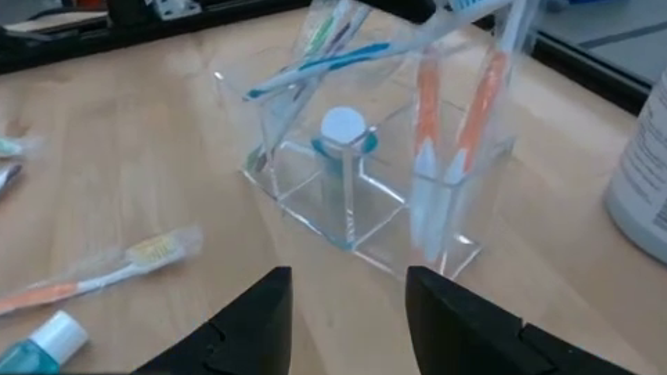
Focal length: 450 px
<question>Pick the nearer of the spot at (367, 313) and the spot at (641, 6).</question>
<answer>The spot at (367, 313)</answer>
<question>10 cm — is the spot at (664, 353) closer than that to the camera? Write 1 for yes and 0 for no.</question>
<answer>0</answer>
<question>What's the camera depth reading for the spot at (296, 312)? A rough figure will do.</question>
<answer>24 cm</answer>
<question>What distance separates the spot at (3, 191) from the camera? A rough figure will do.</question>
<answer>33 cm</answer>
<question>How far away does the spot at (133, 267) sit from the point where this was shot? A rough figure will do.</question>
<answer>26 cm</answer>
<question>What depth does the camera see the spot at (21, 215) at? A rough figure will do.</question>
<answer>31 cm</answer>
